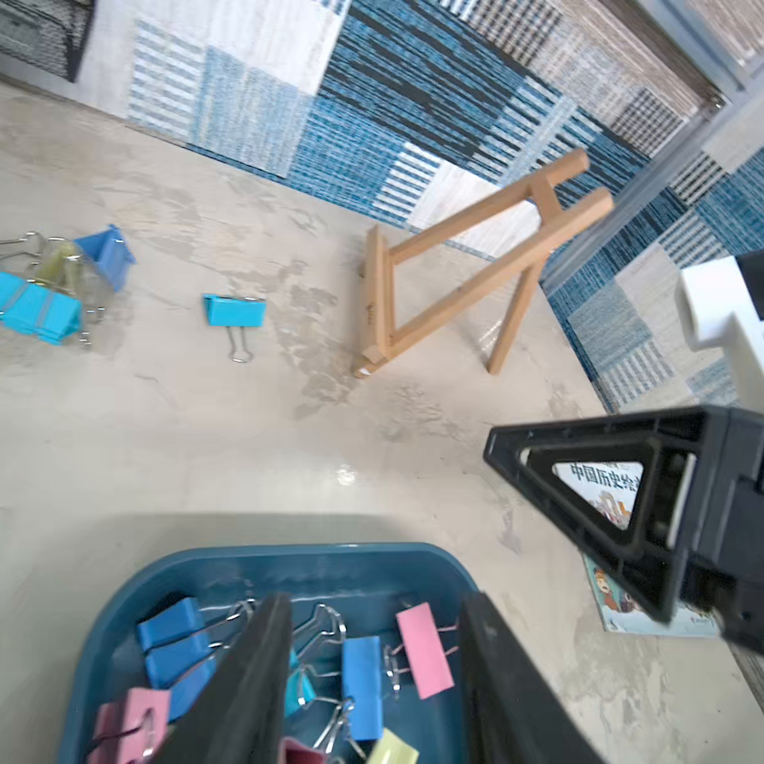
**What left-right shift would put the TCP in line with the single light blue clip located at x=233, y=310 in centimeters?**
13.2 to the left

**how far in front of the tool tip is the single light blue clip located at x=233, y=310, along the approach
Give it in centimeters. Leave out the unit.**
30.6

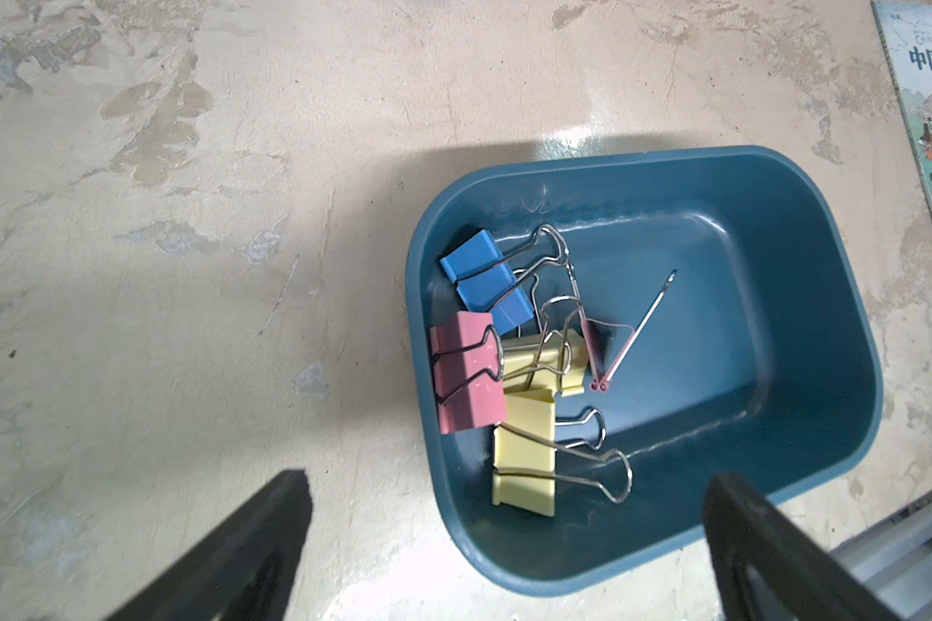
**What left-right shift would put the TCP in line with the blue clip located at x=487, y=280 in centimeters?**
1.3 to the left

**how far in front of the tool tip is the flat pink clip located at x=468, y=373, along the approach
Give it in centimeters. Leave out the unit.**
8.4

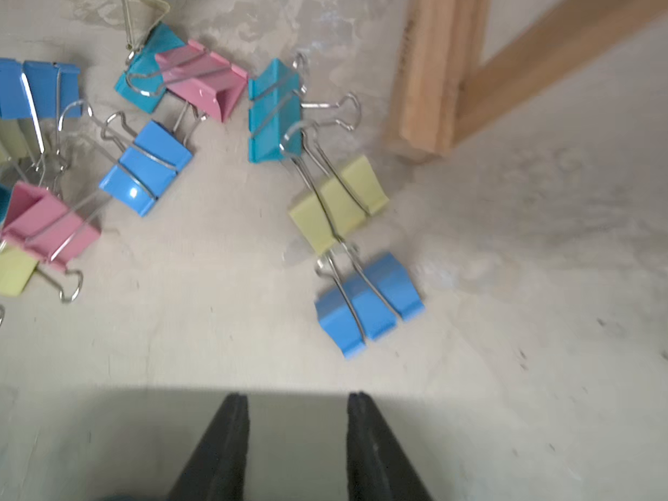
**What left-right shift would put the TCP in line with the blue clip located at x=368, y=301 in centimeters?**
3.7 to the right

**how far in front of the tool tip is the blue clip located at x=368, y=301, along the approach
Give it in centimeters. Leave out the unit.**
9.2

